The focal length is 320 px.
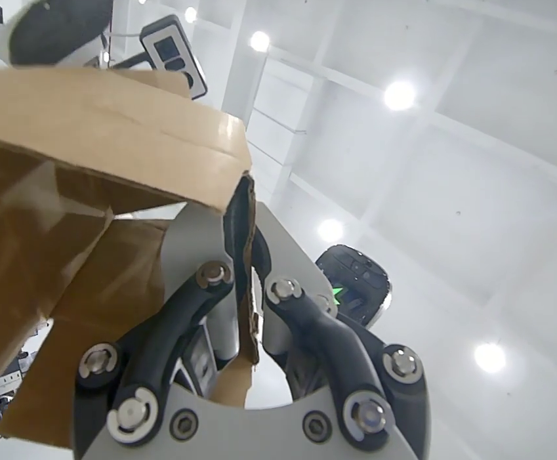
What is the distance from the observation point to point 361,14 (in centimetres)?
709.0

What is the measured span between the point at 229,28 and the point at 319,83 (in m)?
3.147

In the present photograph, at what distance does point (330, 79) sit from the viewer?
7.990 m

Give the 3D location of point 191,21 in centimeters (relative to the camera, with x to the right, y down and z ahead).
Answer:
(-268.5, -646.9, 900.0)

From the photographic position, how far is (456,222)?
7.205 metres

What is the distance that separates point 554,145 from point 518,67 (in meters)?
1.591

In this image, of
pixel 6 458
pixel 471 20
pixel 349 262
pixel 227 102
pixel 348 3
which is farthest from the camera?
pixel 227 102

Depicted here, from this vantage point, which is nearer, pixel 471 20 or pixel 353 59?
pixel 471 20

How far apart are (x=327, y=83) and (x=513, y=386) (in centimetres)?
817.2

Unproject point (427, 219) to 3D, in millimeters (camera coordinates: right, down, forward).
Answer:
(3435, -250, 7532)

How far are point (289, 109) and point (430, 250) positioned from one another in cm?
509.3

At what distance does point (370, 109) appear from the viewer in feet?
25.282

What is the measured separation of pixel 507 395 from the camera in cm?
709.0

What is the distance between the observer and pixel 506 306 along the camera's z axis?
691.5cm

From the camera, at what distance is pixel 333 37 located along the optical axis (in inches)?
301.27

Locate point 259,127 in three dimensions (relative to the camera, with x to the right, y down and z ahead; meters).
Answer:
(-0.551, -3.017, 9.084)

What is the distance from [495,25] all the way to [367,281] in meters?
7.644

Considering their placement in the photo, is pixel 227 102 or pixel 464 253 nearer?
pixel 464 253

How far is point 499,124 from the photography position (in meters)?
6.313

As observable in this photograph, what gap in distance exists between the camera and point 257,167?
9071 millimetres

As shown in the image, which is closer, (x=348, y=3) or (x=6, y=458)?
(x=6, y=458)

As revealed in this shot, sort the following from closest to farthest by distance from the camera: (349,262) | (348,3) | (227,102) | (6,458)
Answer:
(6,458) < (349,262) < (348,3) < (227,102)

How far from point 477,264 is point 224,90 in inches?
305.55
